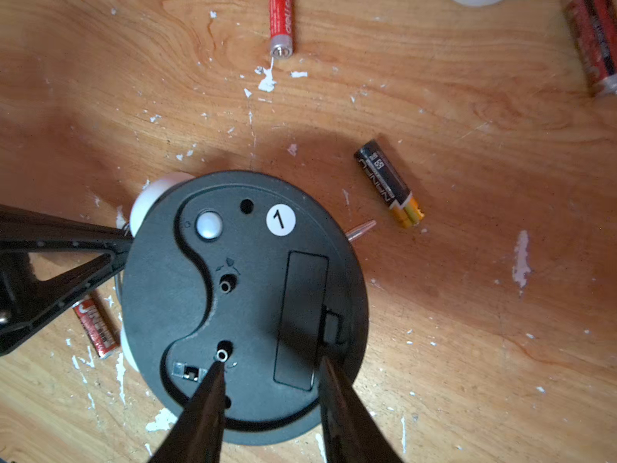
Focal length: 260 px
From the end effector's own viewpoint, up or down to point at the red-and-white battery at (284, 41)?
Up.

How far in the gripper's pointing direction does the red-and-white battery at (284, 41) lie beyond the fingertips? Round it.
12 cm.

